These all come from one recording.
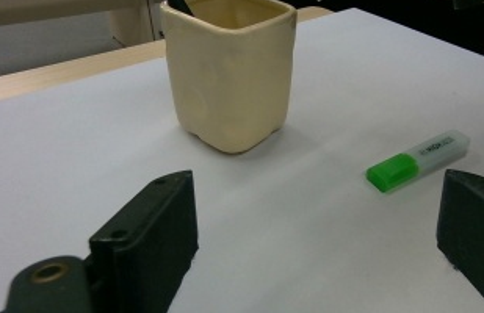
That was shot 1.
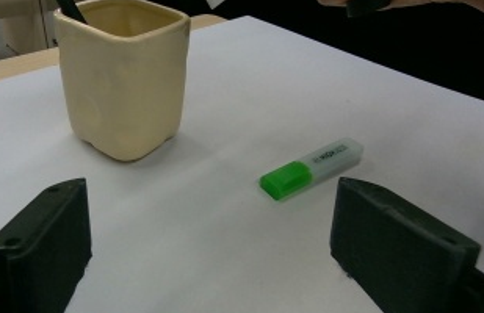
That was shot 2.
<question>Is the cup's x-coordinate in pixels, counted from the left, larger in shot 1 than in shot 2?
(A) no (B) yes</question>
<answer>(B)</answer>
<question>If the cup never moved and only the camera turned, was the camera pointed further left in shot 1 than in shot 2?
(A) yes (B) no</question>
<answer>(A)</answer>
